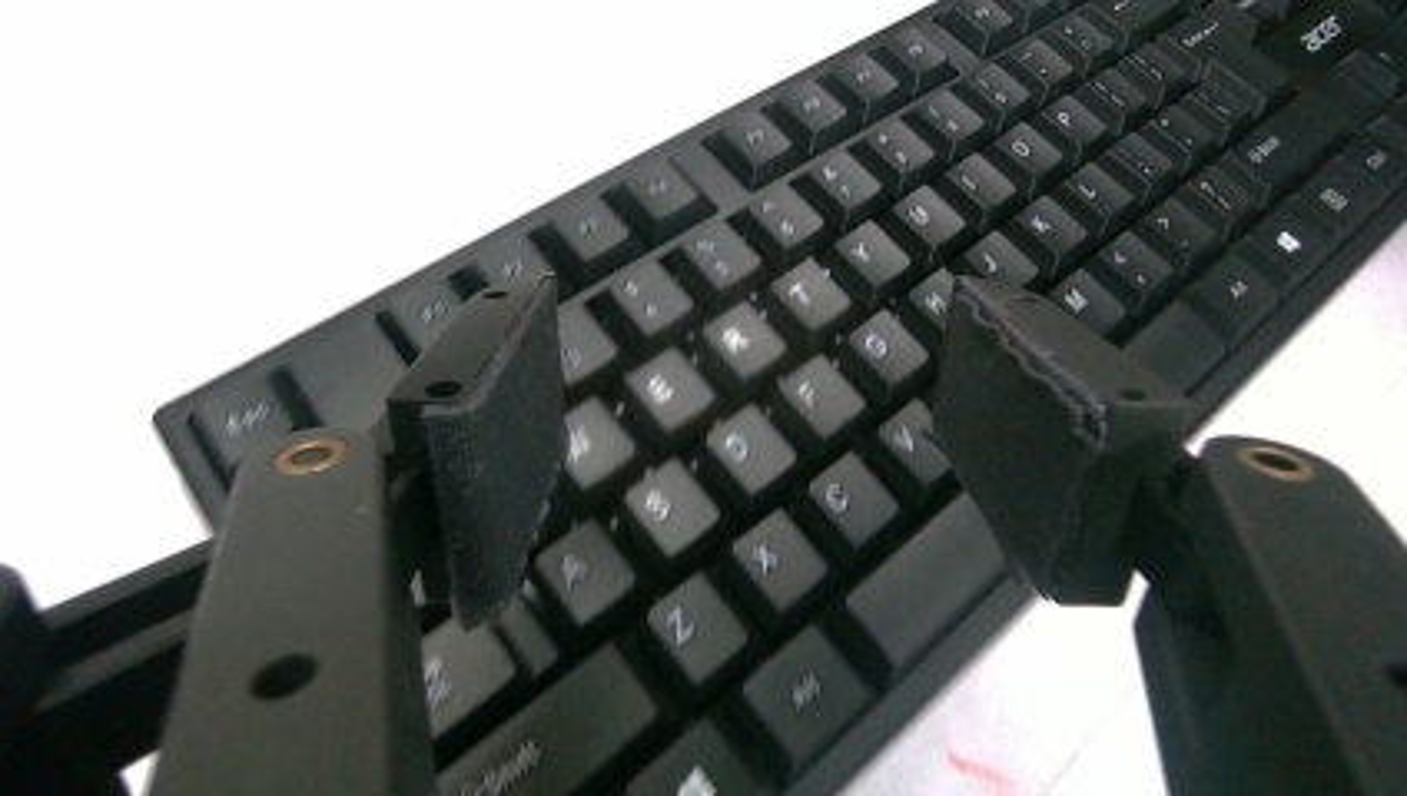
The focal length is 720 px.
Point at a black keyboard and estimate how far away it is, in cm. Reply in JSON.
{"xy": [1129, 157], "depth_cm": 18.1}
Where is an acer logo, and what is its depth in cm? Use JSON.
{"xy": [1322, 34], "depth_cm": 22.0}
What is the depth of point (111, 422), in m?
0.145
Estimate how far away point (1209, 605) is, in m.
0.068
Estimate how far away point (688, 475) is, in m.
0.133
